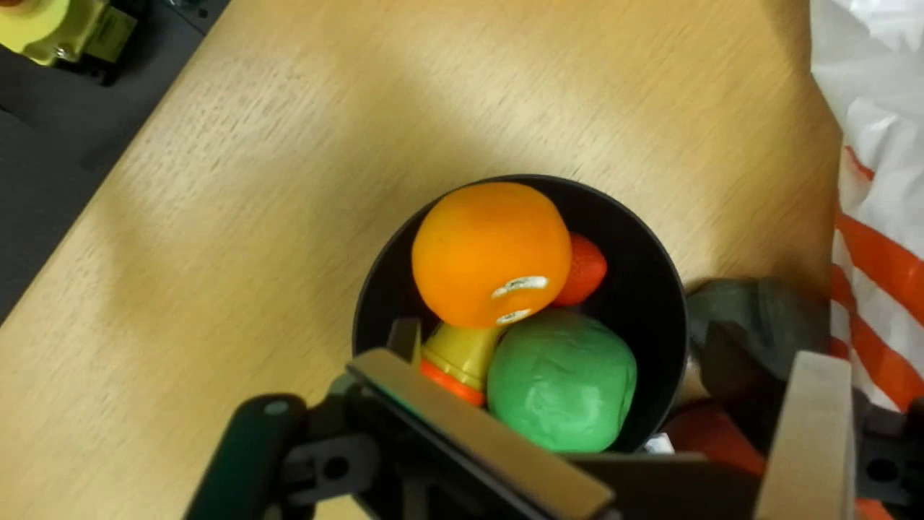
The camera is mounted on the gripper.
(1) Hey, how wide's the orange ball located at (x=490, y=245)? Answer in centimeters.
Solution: ~7.2 cm
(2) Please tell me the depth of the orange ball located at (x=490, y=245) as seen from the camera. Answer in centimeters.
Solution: ~22.1 cm
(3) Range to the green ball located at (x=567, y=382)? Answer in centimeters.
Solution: ~26.1 cm
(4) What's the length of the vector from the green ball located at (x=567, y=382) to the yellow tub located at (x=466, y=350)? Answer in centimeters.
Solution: ~5.8 cm
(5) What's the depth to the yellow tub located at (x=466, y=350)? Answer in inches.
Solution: ~11.4 in
